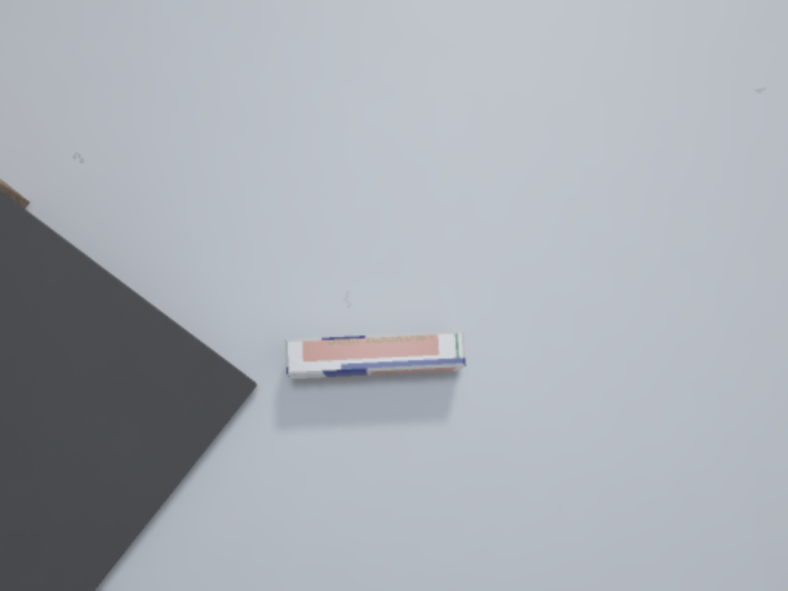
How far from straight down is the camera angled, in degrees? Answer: 8
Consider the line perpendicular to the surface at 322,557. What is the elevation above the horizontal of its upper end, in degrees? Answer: 90
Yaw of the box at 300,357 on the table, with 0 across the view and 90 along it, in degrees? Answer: 3
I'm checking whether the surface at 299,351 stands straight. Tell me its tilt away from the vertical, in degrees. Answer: 90
